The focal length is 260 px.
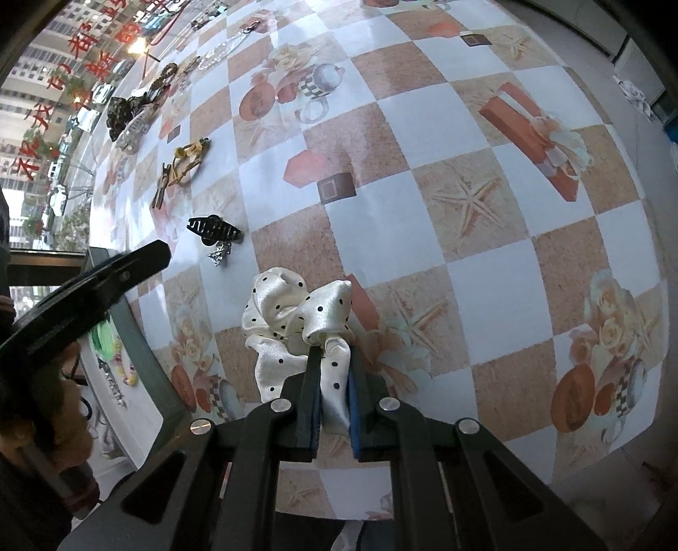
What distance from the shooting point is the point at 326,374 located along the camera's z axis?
9.9 centimetres

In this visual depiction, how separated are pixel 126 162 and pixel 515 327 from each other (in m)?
0.533

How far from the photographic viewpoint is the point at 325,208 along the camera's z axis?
6.91 inches

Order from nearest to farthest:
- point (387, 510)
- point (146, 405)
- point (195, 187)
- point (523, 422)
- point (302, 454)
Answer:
point (302, 454) → point (523, 422) → point (387, 510) → point (195, 187) → point (146, 405)

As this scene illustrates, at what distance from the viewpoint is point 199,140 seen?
0.703 ft

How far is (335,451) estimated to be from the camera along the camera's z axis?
173 mm

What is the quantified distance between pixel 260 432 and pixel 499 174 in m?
0.188

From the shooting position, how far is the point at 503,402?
0.438ft

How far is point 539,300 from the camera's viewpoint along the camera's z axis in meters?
0.127

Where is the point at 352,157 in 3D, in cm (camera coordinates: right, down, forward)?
(1.5, -9.4, 16.8)

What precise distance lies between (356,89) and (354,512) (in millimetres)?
356

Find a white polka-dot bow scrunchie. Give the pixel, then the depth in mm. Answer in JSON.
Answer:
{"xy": [296, 313], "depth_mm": 125}

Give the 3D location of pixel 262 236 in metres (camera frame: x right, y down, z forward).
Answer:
(-0.054, -0.041, 0.193)

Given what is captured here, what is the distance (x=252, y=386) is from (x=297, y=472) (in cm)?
8.8

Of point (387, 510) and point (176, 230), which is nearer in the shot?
point (387, 510)

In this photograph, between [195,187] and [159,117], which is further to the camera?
[159,117]

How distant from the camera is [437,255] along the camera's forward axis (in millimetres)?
151

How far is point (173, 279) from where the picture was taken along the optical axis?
231 mm
